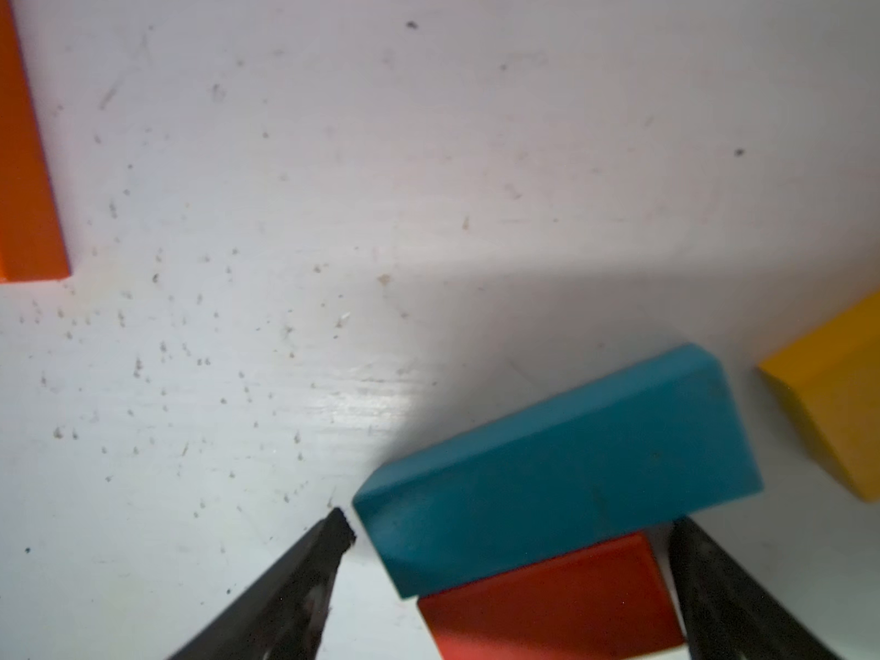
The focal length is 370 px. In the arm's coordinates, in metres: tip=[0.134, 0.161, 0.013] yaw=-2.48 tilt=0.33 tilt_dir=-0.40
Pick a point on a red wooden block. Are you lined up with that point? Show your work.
Red wooden block: at (586, 606)
Where the gripper would land: (496, 539)
Offset right in the image ~ 0.022 m
Offset up in the image ~ -0.009 m
Image right, in the arm's axes = (cos(yaw), sin(yaw)) = (cos(-2.48), sin(-2.48)) = (-0.789, -0.614)
Image up, in the arm's axes = (-sin(yaw), cos(yaw)) = (0.614, -0.789)
Move = offset right * image right + offset up * image up = 0.022 * (-0.789, -0.614) + (-0.009) * (0.614, -0.789) = (-0.023, -0.006) m
Goal = tip + move = (0.134, 0.161) + (-0.023, -0.006) = (0.111, 0.155) m
Distance to move = sqrt((-0.023)**2 + (-0.006)**2) = 0.024 m
Lined up (within 0.02 m)? 0.024 >= 0.02, so no
